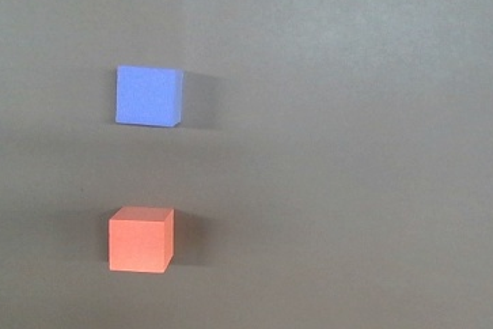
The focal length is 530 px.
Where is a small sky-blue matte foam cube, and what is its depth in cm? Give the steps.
Location: (147, 91)
Endpoints: (117, 95), (181, 97)
Size in pixels = √((181 − 117)² + (97 − 95)²) = 64 px
Actual size ≈ 6.6 cm
Depth = focal length × actual size / size in pixels = 530 × 6.6 / 64 = 54.7 cm
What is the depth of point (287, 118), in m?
0.615
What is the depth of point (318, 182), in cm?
63.1
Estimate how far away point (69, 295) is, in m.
0.660
